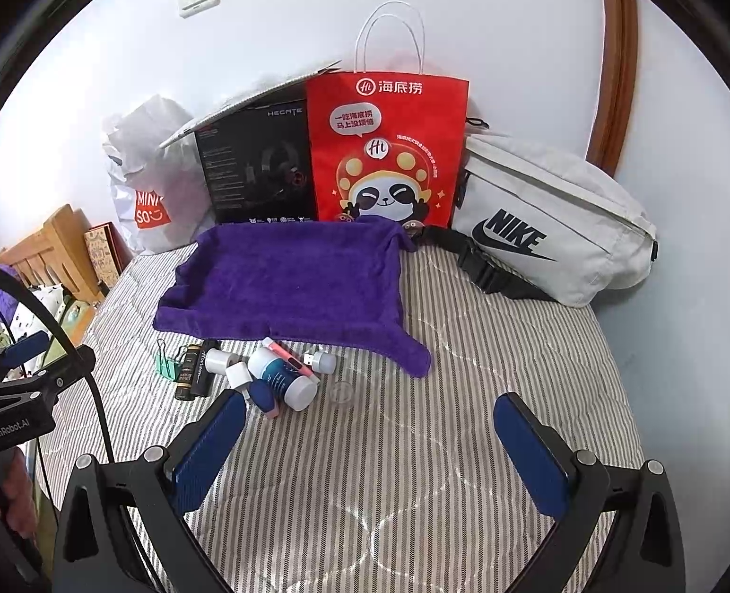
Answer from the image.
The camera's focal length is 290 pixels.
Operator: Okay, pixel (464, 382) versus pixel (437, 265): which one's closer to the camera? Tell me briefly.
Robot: It looks like pixel (464, 382) is nearer.
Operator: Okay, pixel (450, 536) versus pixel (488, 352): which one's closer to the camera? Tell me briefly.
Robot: It looks like pixel (450, 536) is nearer.
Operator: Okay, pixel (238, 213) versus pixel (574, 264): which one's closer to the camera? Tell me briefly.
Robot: It looks like pixel (574, 264) is nearer.
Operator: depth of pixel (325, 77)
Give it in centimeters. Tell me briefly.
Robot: The camera is 31.8 centimeters from pixel (325, 77).
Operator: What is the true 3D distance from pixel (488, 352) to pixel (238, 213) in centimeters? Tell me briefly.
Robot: They're about 48.8 centimeters apart.
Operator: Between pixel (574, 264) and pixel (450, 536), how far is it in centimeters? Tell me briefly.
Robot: The distance is about 36.9 centimeters.
